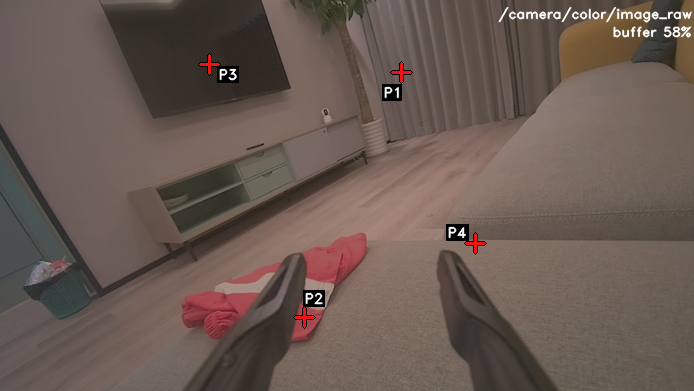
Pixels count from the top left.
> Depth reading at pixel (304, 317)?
0.34 m.
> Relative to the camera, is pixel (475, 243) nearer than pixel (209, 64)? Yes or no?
Yes.
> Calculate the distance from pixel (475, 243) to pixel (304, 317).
0.25 m.
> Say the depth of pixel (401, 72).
3.95 m.
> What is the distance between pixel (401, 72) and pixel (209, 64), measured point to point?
2.23 m.
